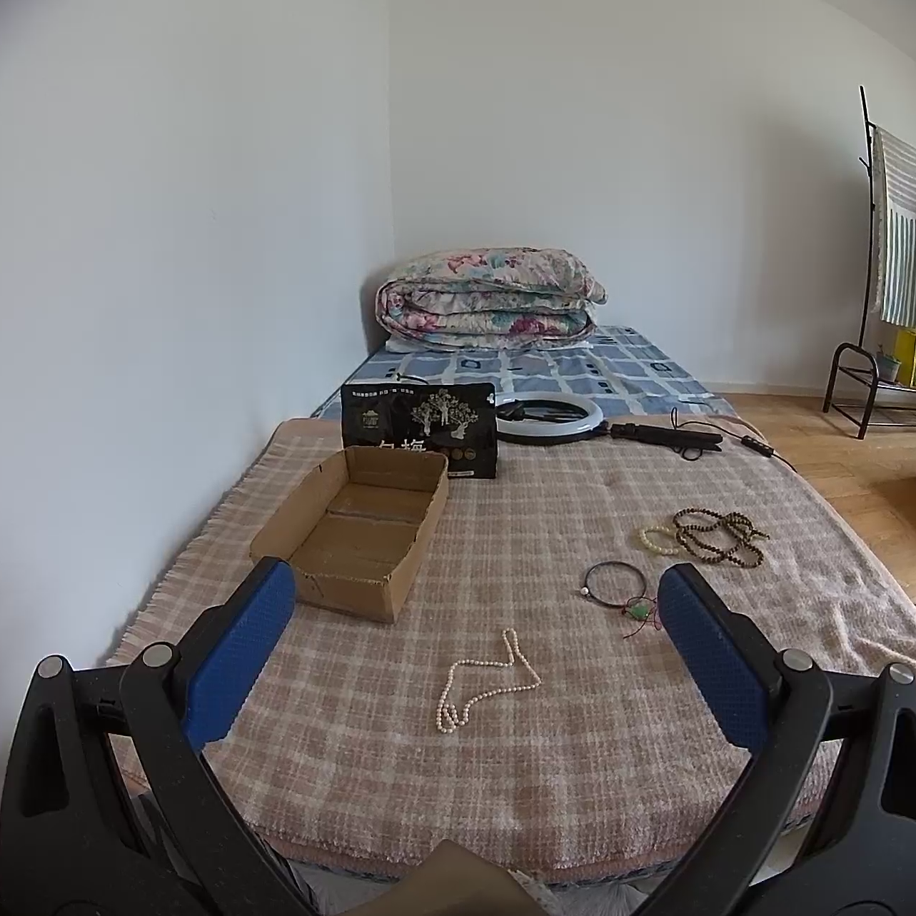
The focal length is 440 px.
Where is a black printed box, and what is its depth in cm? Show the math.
Pixel: (419, 429)
Edge pixels: (340, 428), (497, 430)
Size in the image = √((497 − 340)² + (430 − 428)²) = 157 px
Real size ≈ 24.2 cm
Distance = focal length × real size / size in the image = 440 × 24.2 / 157 = 67.8 cm
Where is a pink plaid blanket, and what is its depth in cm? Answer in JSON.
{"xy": [507, 774], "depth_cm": 26.6}
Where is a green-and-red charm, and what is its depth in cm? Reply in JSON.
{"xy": [639, 613], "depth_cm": 41.1}
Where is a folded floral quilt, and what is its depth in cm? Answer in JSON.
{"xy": [489, 292], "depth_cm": 136.4}
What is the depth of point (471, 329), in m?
1.400
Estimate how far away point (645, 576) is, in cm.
45.9
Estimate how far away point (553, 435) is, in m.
0.759
